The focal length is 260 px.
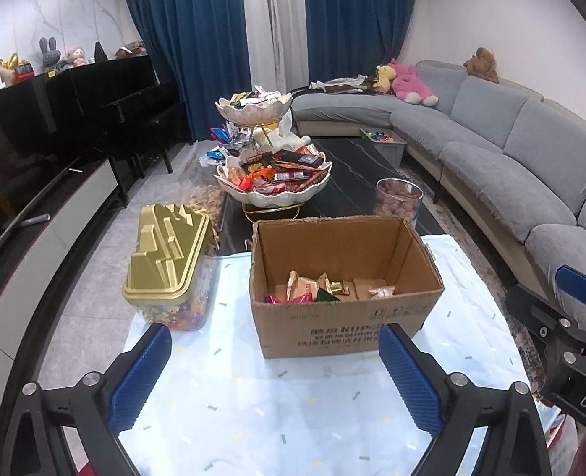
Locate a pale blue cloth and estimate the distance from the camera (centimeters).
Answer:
[278,420], 28.4 centimeters

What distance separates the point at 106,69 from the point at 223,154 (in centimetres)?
164.3

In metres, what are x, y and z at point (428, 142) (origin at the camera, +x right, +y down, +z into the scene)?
(0.797, -0.563, 1.290)

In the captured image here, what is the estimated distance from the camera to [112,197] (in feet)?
4.474

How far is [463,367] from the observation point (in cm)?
31.5

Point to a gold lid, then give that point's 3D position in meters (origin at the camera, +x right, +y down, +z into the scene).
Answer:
[168, 257], at (-0.187, 0.027, 0.357)

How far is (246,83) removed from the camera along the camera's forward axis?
2142 millimetres

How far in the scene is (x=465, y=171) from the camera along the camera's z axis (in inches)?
38.94

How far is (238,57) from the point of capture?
1966 mm

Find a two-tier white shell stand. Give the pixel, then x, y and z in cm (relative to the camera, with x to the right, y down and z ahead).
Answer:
[273, 177], at (-4.1, -13.5, 56.3)

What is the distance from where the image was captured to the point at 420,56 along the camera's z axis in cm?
208.6

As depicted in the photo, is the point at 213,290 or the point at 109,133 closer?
the point at 213,290

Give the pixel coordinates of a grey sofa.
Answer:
(508, 168)

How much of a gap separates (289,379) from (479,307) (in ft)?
1.258

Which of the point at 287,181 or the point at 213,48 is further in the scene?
the point at 213,48

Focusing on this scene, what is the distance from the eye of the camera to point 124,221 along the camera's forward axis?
55.23 inches

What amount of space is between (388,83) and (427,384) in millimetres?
2685

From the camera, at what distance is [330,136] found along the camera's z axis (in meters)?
1.892

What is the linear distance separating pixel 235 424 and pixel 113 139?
1773mm

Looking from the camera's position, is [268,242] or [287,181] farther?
[287,181]

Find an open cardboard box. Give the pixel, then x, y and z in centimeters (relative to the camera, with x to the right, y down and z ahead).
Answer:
(341,324), at (5.8, 10.2, 29.1)

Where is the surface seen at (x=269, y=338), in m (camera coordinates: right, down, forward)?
(-0.029, 0.128, 0.310)
